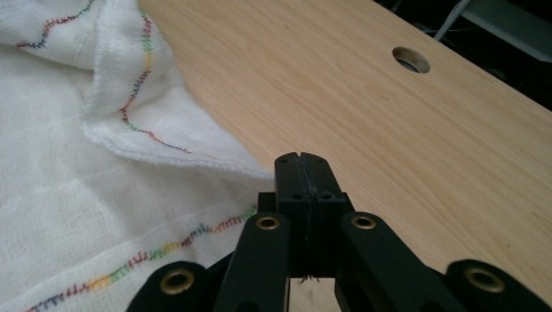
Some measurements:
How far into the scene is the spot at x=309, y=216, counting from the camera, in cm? Approx. 7.8 cm.
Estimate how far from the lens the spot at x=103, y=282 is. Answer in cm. Approx. 13.9 cm.
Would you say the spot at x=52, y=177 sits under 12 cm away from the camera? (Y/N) N.
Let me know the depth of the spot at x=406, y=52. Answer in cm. Approx. 35.9 cm.
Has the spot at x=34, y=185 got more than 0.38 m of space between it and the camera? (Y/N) N.
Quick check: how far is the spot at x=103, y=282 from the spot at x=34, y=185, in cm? Approx. 7.1 cm.
